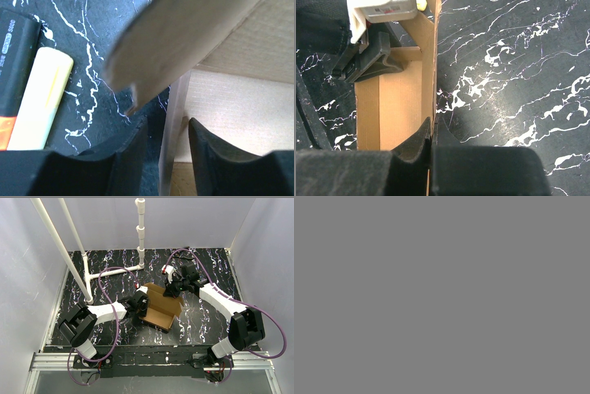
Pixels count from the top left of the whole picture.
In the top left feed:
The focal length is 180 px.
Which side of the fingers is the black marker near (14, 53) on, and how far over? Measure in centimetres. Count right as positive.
-10
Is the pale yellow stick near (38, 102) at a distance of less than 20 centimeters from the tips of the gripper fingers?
Yes.
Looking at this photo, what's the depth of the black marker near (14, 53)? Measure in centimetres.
12
